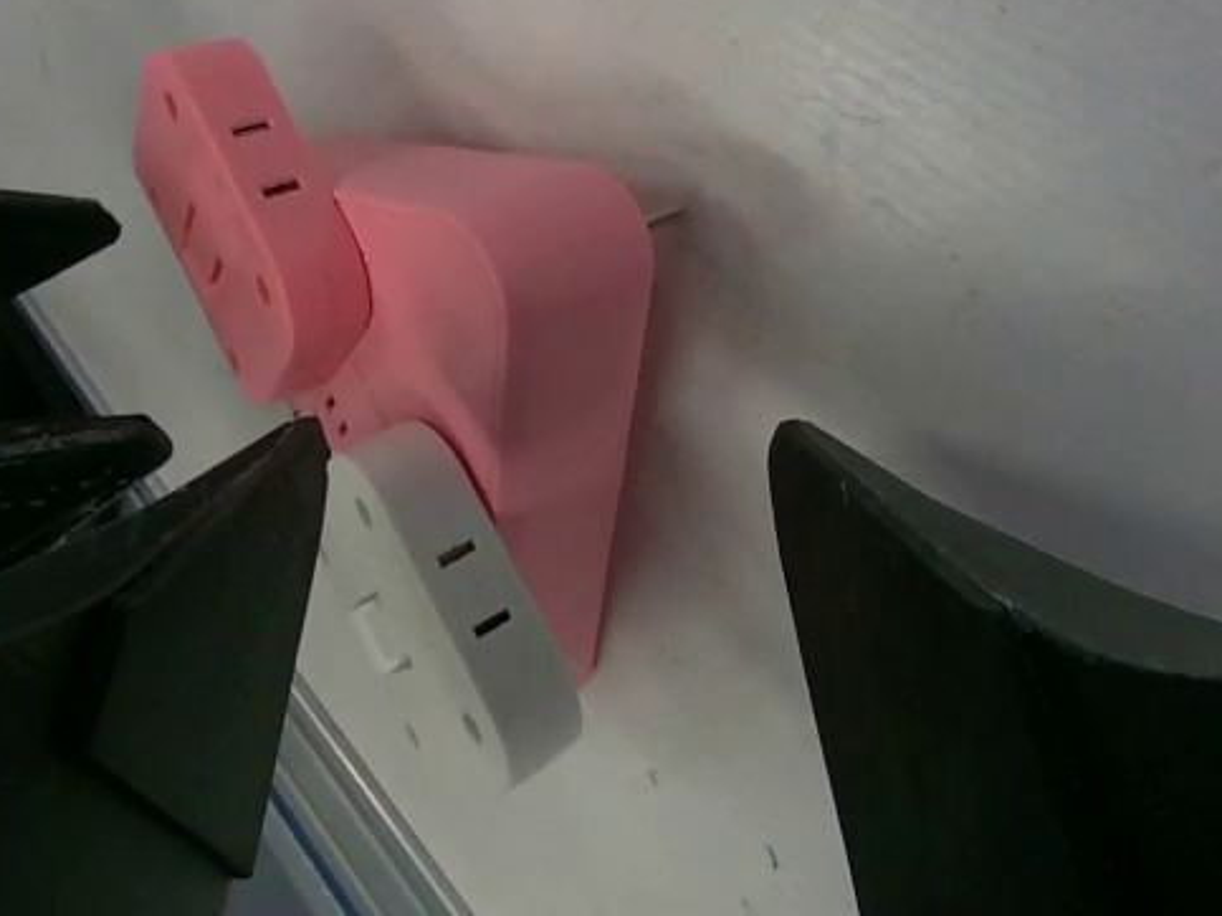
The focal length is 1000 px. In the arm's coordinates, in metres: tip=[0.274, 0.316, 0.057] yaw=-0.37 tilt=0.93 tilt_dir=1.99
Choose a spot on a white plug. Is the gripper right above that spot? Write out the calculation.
White plug: pixel (461, 643)
Spot straight below the gripper: (728, 371)
Error right in the picture ≈ -0.009 m
Error up in the picture ≈ -0.033 m
Picture right, in the arm's axes = (cos(yaw), sin(yaw)) = (cos(-0.37), sin(-0.37)) = (0.932, -0.362)
Picture up, in the arm's axes = (-sin(yaw), cos(yaw)) = (0.362, 0.932)
Move = error right × picture right + error up × picture up = -0.009 × (0.932, -0.362) + (-0.033) × (0.362, 0.932) = (-0.020, -0.027) m
Goal = tip + move = (0.274, 0.316) + (-0.020, -0.027) = (0.254, 0.289) m
Distance to move = √((-0.020)² + (-0.027)²) = 0.034 m
Lined up (within 0.02 m)? 0.034 ≥ 0.02, so no
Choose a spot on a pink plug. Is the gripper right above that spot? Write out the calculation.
Pink plug: pixel (449, 289)
Spot straight below the gripper: (728, 371)
Error right in the picture ≈ -0.020 m
Error up in the picture ≈ 0.021 m
Picture right, in the arm's axes = (cos(yaw), sin(yaw)) = (cos(-0.37), sin(-0.37)) = (0.932, -0.362)
Picture up, in the arm's axes = (-sin(yaw), cos(yaw)) = (0.362, 0.932)
Move = error right × picture right + error up × picture up = -0.020 × (0.932, -0.362) + 0.021 × (0.362, 0.932) = (-0.011, 0.027) m
Goal = tip + move = (0.274, 0.316) + (-0.011, 0.027) = (0.263, 0.343) m
Distance to move = √((-0.011)² + 0.027²) = 0.029 m
Lined up (within 0.02 m)? 0.029 ≥ 0.02, so no
